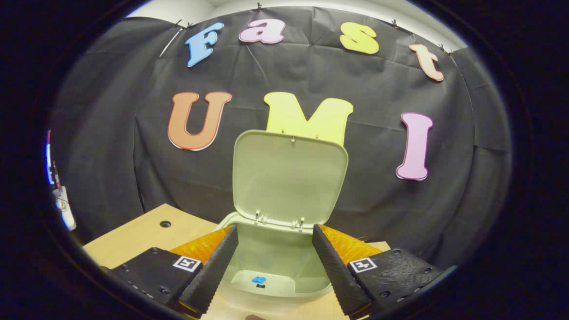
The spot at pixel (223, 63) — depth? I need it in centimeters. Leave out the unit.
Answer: 56.4
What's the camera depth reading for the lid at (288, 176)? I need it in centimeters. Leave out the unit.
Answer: 26.2
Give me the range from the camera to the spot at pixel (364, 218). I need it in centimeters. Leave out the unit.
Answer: 55.5
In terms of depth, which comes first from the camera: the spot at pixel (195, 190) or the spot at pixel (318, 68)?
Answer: spot at pixel (318, 68)
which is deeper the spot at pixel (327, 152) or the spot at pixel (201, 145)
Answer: spot at pixel (201, 145)
